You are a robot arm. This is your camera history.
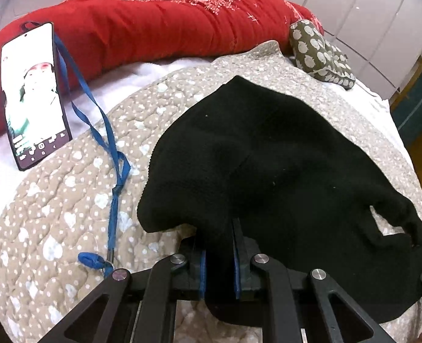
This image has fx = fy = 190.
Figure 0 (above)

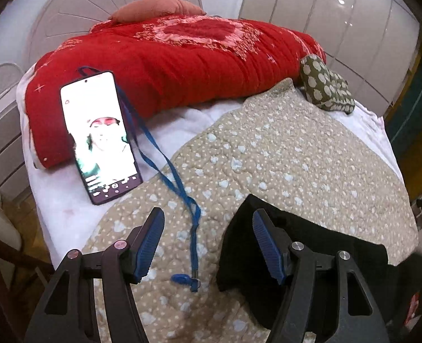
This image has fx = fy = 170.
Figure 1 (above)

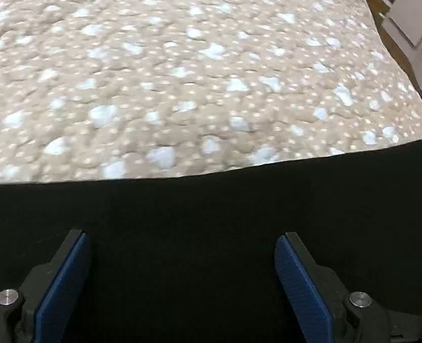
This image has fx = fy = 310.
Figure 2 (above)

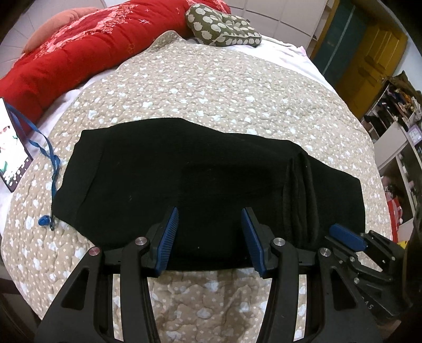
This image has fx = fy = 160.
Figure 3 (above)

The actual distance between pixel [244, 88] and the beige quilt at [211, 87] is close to 7.3 cm.
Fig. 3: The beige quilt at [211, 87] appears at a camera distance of 28.9 cm.
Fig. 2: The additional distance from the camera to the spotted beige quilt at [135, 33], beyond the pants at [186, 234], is 9.0 cm.
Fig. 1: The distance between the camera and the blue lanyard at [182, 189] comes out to 21.3 cm.
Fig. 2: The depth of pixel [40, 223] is 11.8 cm.
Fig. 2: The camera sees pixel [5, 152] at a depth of 15.1 cm.
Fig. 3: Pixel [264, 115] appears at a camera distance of 26.5 cm.
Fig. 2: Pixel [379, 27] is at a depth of 141.5 cm.
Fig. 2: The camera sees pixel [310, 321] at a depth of 8.0 cm.
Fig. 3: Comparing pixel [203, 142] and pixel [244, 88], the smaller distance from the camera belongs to pixel [203, 142].
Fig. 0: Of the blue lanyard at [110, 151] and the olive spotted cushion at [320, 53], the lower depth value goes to the blue lanyard.
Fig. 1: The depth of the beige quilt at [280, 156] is 29.7 cm.
